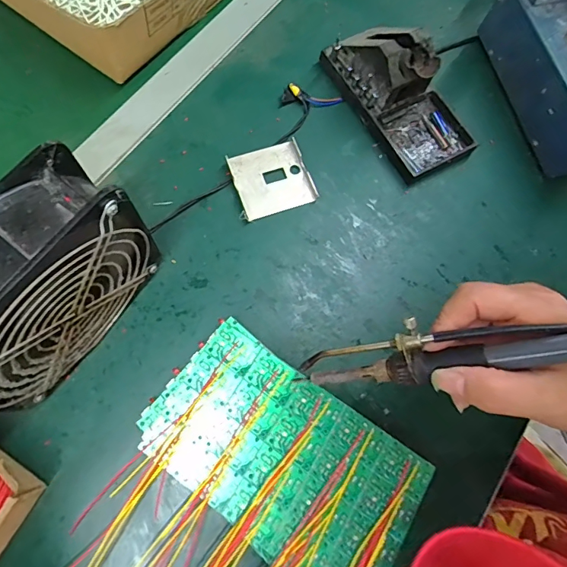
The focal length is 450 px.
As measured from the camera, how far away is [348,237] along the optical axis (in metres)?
0.400

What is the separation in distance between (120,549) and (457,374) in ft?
0.842

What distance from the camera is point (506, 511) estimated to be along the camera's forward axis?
0.416 metres

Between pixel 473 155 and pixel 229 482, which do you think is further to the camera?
pixel 473 155

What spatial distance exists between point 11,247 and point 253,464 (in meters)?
0.211

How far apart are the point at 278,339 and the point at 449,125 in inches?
10.51

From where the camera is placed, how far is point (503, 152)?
1.459 ft

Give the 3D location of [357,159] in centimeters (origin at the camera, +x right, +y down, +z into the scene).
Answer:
(7.1, -12.0, 42.1)

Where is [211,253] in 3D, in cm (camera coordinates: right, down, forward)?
(-6.3, -2.8, 38.3)

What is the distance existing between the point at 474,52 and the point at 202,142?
1.035 ft

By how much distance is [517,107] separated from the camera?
44.1 cm

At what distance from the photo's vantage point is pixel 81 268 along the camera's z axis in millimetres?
257

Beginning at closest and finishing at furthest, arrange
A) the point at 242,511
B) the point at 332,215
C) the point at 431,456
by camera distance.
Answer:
the point at 242,511 → the point at 431,456 → the point at 332,215

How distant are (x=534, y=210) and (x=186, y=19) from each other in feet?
1.300

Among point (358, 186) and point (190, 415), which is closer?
point (190, 415)

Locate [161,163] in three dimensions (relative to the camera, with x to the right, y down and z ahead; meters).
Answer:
(-0.115, -0.113, 0.400)

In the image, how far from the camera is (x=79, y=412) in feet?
1.134

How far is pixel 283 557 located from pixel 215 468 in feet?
0.218

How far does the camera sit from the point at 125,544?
330 millimetres

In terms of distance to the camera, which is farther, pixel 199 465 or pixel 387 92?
pixel 387 92

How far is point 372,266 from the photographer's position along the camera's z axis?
39.6cm

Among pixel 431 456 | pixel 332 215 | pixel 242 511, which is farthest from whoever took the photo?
pixel 332 215

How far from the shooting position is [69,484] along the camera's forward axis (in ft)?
1.104
